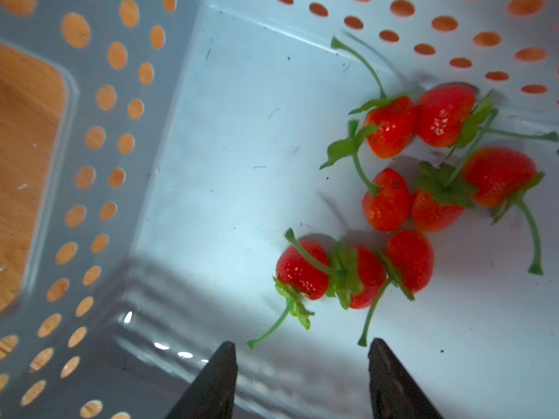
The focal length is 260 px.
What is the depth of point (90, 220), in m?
0.110
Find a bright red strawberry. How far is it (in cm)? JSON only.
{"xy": [387, 205], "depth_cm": 11.5}
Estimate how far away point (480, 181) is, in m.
0.114
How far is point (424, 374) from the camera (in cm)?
13.5
